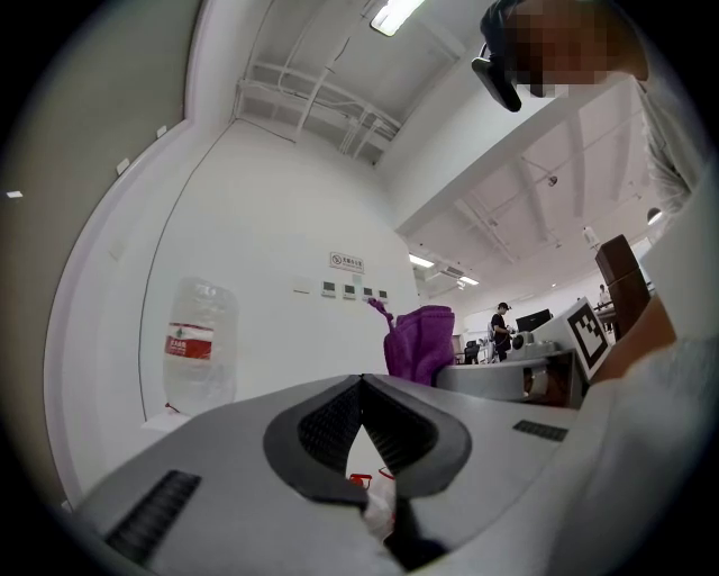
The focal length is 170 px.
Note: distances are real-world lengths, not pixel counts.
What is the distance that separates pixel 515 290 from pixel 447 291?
2440 mm

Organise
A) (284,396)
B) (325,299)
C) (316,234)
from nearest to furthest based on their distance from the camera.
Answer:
1. (284,396)
2. (325,299)
3. (316,234)

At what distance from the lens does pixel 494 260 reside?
15.062ft

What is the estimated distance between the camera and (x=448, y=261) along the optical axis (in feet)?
14.336

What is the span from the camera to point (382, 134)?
5.509 ft

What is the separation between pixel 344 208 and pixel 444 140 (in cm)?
112.7

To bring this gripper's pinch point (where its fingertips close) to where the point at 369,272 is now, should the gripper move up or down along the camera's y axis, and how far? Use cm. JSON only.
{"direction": "up", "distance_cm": 16.8}

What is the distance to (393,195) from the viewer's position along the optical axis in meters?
1.720

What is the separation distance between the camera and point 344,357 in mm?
892

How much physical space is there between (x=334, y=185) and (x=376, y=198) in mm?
499

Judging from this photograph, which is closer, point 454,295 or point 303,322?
point 303,322

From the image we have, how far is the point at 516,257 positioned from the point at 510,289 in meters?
1.130

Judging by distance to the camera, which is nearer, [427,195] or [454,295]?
[427,195]

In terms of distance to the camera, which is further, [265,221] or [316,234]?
[316,234]

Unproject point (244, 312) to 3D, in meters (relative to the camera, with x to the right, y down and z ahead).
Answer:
(-0.551, 0.112, 0.710)

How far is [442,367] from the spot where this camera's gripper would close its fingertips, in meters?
0.066

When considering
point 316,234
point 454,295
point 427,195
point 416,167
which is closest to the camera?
point 316,234

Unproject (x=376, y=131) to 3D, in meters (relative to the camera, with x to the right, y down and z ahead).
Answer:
(0.204, -1.943, 1.635)

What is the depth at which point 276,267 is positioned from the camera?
87.5cm

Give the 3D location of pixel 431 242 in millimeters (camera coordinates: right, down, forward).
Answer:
(1752, -1131, 3882)

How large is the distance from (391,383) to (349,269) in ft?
3.474

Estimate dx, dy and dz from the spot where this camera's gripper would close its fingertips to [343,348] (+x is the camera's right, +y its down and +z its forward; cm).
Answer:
(-10.3, 27.9, 80.0)

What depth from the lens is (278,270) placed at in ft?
2.862

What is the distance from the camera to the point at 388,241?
1477mm

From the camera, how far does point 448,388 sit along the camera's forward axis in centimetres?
11.9

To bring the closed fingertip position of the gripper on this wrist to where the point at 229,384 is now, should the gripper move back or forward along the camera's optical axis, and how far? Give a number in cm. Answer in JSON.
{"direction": "forward", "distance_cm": 31.4}

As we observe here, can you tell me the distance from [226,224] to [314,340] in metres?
0.833
